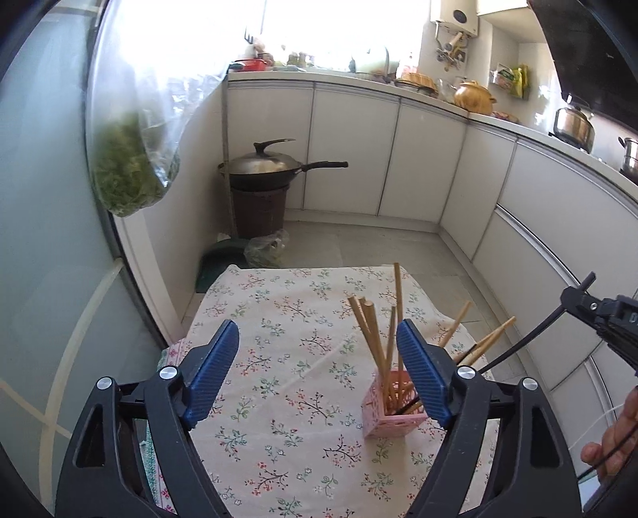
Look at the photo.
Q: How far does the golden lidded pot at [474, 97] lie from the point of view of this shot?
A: roughly 83.4 centimeters
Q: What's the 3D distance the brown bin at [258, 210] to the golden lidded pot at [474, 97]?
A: roughly 118.7 centimeters
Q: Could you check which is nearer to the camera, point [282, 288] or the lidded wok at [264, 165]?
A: point [282, 288]
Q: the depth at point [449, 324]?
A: roughly 48.4 centimeters
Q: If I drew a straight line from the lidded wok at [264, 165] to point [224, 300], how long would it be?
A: roughly 56.1 centimeters
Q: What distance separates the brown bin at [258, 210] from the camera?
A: roughly 94.8 centimeters
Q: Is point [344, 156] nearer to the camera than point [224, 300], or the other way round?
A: point [224, 300]
